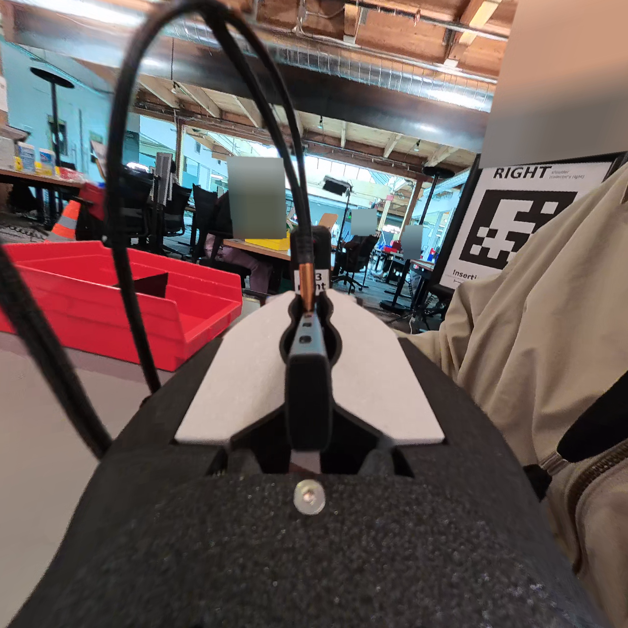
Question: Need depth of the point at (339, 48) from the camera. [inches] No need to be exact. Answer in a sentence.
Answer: In camera coordinates, the point at (339, 48) has a depth of 116 in.

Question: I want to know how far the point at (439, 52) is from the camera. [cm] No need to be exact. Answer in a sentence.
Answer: The estimated depth of the point at (439, 52) from the camera is 325 cm.

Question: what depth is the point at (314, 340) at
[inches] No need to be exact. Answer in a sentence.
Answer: The range from the camera to the point at (314, 340) is 3 in.

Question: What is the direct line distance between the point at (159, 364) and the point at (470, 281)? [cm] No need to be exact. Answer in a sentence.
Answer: Taking depth into account, the point at (159, 364) and the point at (470, 281) are 42 cm apart.

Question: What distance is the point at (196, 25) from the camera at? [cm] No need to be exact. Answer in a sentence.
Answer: The camera sees the point at (196, 25) at a depth of 299 cm.

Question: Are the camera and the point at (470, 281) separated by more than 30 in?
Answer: No

